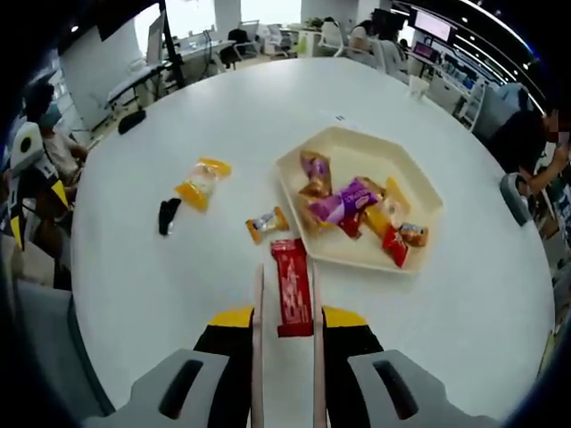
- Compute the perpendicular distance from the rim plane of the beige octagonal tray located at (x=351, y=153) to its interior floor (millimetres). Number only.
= 26
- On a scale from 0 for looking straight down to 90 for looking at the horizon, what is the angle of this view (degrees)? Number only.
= 31
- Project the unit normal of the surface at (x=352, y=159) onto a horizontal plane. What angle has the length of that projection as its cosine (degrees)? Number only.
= 87
